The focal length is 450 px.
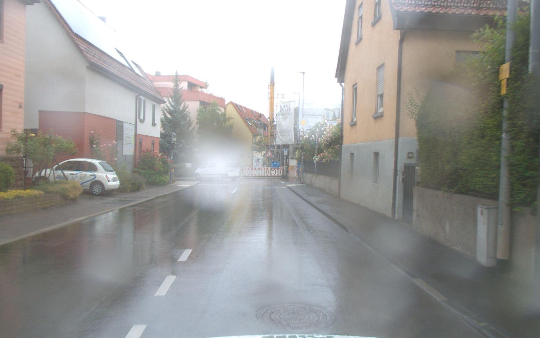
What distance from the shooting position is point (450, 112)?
8170mm

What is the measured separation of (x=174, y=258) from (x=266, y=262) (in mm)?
1534

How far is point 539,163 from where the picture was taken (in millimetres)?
5821

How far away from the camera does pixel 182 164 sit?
174 feet

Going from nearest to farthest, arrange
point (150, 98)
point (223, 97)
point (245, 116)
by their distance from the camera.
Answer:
1. point (150, 98)
2. point (223, 97)
3. point (245, 116)

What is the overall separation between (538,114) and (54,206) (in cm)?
1368

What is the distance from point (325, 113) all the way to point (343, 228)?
38.7 m

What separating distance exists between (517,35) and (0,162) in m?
13.9

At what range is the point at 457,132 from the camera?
7733mm

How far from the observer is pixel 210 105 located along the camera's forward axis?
66.9 m

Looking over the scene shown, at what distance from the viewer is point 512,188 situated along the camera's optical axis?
6272mm

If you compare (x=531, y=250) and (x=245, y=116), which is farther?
(x=245, y=116)

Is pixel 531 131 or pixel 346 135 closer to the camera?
pixel 531 131

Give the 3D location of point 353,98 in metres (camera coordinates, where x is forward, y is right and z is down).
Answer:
(17.96, 3.11, -2.56)

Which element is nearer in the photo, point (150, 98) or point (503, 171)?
point (503, 171)

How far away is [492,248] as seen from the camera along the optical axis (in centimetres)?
666

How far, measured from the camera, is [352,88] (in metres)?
18.1

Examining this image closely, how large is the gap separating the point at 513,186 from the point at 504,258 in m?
0.97

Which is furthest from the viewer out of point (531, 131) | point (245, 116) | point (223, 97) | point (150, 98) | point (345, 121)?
point (245, 116)

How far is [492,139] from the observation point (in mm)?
6681

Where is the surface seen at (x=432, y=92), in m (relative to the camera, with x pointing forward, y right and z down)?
(9.40, 3.28, -1.45)

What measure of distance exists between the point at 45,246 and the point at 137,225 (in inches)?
615

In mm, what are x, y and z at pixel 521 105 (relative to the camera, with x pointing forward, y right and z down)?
(5931, 3230, -756)
